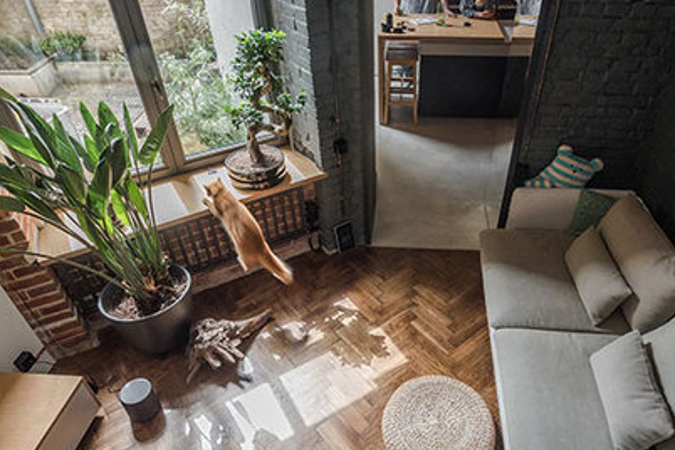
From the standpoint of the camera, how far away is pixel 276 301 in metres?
3.16

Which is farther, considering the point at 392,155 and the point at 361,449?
the point at 392,155

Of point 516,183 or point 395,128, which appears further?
point 395,128

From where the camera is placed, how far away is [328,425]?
2370 millimetres

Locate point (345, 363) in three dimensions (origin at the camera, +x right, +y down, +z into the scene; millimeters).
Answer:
(49, 843, 2685)

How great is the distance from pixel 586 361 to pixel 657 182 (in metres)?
1.39

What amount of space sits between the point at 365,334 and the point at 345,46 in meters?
1.78

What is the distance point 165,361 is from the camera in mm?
2788

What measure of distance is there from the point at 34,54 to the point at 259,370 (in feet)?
7.31

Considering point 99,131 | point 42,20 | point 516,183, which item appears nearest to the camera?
point 99,131

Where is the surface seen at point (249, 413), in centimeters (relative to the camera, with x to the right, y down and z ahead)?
(-48, 105, 246)

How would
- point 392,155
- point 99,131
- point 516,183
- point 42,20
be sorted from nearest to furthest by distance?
point 99,131, point 42,20, point 516,183, point 392,155

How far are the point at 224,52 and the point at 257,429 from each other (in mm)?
2436

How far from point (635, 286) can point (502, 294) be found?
0.64 meters

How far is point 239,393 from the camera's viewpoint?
2.58 meters

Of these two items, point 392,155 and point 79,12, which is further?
point 392,155

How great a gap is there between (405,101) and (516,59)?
124cm

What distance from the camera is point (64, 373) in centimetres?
278

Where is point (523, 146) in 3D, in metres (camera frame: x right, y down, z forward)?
(1.26, -0.52, 3.03)

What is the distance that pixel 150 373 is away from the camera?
8.96 feet

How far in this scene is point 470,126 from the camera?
517 cm

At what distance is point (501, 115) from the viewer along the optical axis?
523 cm

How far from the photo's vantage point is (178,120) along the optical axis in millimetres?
3240
